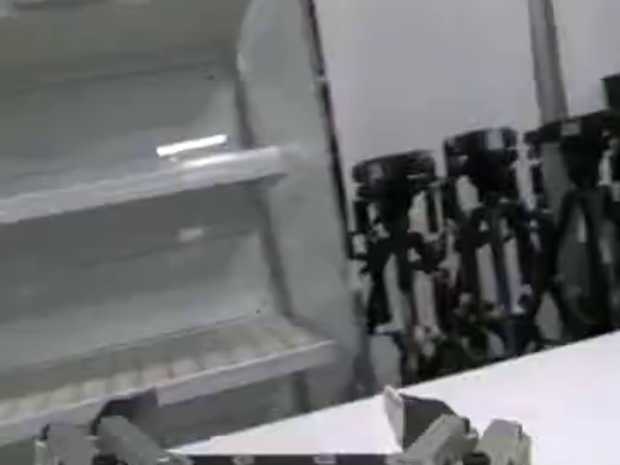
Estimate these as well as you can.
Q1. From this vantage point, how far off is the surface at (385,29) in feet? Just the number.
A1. 5.4

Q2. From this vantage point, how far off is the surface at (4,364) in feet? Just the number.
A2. 3.8

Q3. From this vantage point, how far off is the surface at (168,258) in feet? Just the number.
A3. 4.2

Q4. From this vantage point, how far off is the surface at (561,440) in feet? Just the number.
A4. 1.6

